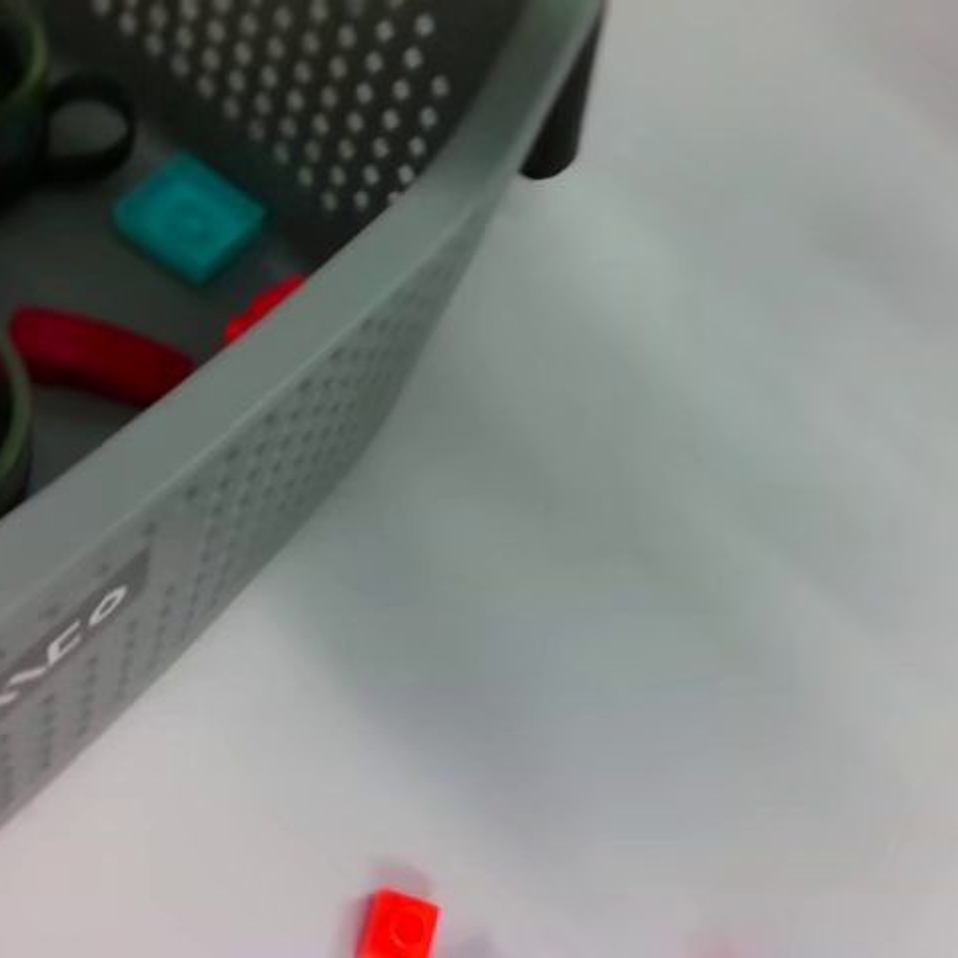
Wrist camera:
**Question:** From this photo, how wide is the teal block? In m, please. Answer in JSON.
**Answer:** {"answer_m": 0.034}

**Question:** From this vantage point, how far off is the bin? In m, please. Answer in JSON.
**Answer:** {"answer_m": 0.288}

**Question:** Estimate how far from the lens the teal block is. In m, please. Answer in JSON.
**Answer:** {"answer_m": 0.357}

